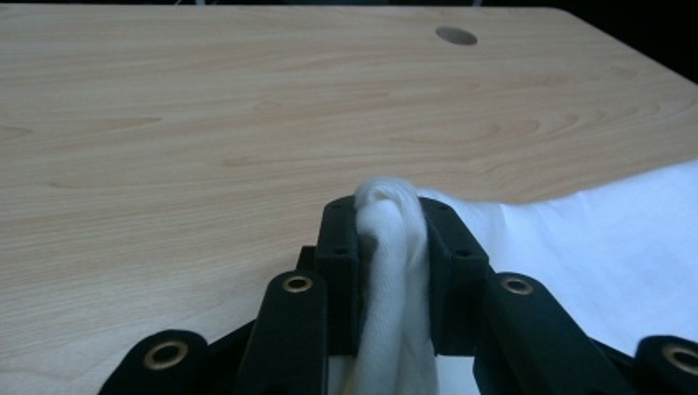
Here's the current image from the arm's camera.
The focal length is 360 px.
Depth to the fabric at 392,247, please.
=> The depth is 86 mm.
quick check: the spot at pixel 537,79 or the spot at pixel 25,344 closer to cam?
=> The spot at pixel 25,344, by the look of it.
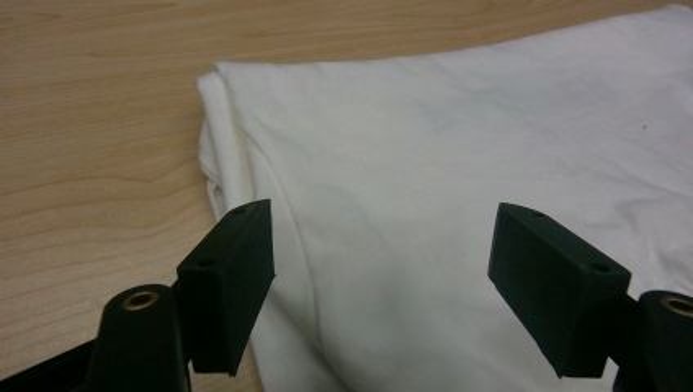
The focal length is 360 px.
Depth to the shirt at 456,147, please.
=> The depth is 191 mm.
quick check: the spot at pixel 600,325 or the spot at pixel 461,146 closer to cam?
=> The spot at pixel 600,325, by the look of it.
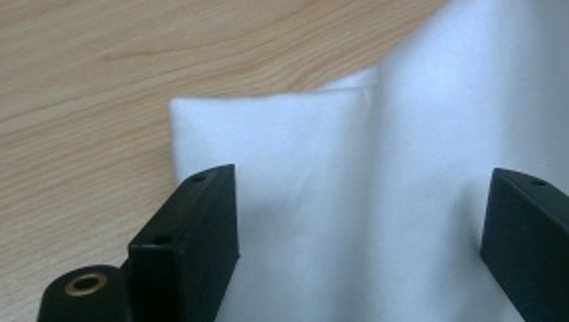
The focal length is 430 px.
Depth to the cloth at 413,184, please.
=> The depth is 96 mm.
